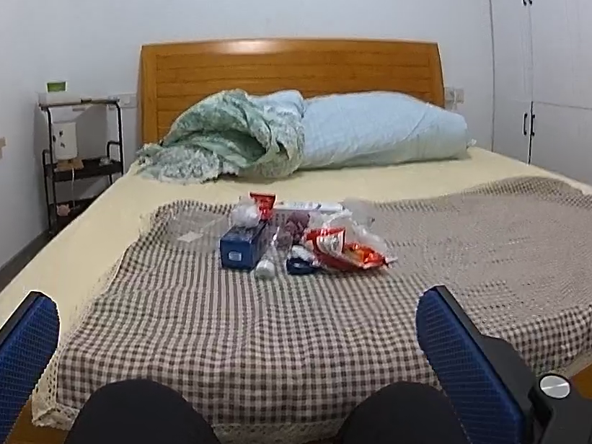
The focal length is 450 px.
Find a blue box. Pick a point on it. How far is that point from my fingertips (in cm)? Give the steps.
Where the fingertips would meet: at (236, 286), depth ≈ 13.1 cm
Blue box: at (243, 246), depth ≈ 78.2 cm
Ahead = object depth - fingertip depth = 78.2 - 13.1 = 65.1 cm
Right of the fingertips ≈ 1.1 cm
Down from the fingertips ≈ 10.1 cm
Distance = √(ahead² + right² + down²) = √(65.1² + 1.1² + 10.1²) = 65.9 cm
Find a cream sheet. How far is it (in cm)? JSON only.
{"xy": [71, 269], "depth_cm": 79.0}
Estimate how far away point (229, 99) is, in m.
1.596
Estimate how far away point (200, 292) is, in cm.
69.9
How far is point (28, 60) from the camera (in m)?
2.039
